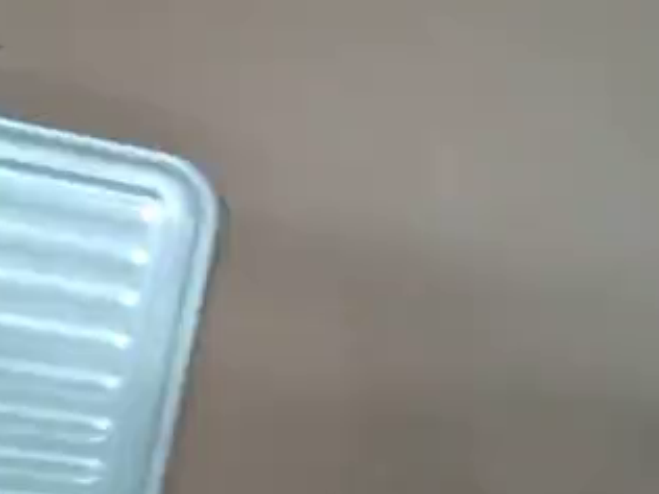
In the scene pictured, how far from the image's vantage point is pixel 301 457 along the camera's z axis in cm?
39.6

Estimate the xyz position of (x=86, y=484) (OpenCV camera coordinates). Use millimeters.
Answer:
(-111, 110, 357)

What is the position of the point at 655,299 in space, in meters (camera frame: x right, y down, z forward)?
(0.170, 0.028, 0.454)

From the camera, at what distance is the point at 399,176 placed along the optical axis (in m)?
0.39

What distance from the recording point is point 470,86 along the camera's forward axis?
0.40 metres

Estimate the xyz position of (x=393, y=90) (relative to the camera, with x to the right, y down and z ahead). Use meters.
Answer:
(0.028, -0.072, 0.384)

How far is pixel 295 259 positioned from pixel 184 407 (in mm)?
86

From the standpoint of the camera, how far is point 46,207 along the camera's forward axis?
335 mm

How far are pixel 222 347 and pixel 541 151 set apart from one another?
183mm

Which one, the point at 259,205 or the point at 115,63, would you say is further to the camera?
the point at 259,205

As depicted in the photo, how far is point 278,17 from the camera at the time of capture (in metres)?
0.36

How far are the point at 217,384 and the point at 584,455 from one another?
209mm

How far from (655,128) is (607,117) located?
2.9cm

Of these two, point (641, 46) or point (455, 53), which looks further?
point (641, 46)

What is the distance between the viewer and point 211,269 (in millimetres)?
366

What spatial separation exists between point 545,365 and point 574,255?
2.31 inches

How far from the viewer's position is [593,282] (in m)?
0.44

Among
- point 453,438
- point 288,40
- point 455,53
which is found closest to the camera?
point 288,40

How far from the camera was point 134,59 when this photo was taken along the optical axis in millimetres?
341

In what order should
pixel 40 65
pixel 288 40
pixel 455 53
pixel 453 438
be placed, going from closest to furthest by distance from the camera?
1. pixel 40 65
2. pixel 288 40
3. pixel 455 53
4. pixel 453 438

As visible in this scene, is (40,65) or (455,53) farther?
(455,53)

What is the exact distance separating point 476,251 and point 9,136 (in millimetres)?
227

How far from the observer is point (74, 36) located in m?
0.33
